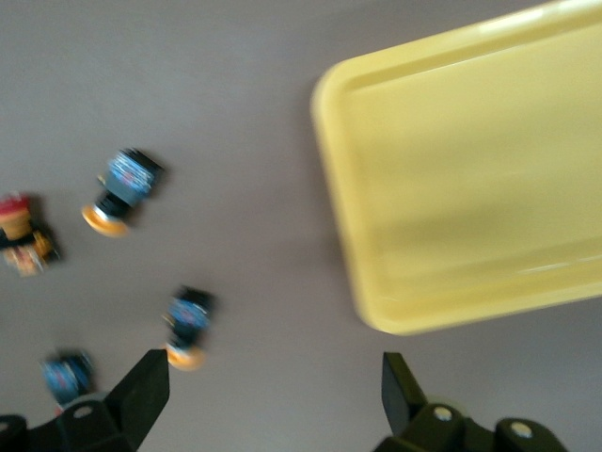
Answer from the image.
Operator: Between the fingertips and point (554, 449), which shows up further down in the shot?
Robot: point (554, 449)
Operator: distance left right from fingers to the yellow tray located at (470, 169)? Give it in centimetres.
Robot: 17 to the right
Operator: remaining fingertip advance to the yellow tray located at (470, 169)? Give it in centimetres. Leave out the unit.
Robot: 19
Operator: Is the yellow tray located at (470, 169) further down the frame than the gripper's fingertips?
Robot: no
